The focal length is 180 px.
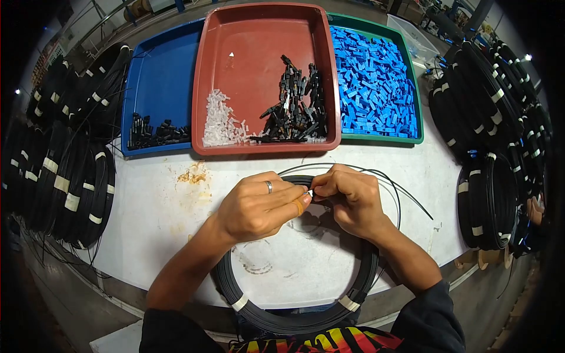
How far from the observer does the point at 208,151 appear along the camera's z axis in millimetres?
302

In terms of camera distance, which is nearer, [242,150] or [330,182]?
[330,182]

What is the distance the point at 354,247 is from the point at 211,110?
0.372 metres

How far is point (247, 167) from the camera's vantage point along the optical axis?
32.9cm

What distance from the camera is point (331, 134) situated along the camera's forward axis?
315mm

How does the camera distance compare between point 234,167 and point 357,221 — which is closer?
point 357,221

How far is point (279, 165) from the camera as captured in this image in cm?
33.2

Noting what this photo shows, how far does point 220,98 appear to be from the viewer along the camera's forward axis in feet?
1.071

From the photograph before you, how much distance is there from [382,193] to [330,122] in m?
0.171

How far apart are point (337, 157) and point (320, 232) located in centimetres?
14.6

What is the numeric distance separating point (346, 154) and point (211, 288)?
0.362 metres

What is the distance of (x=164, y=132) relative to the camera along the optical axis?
1.093 ft

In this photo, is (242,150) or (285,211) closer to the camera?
(285,211)

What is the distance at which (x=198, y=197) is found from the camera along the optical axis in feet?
1.028

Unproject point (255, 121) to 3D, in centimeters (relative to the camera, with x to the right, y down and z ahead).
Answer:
(-5.0, -11.2, 34.1)

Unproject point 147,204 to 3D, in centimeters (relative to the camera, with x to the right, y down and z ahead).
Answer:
(-28.4, 5.6, 30.5)

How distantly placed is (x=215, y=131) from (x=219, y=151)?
46mm

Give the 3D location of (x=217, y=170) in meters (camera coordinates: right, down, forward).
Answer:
(-0.120, -0.015, 0.328)

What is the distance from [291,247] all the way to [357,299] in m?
0.146

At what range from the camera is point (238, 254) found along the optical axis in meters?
0.284

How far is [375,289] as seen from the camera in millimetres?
261
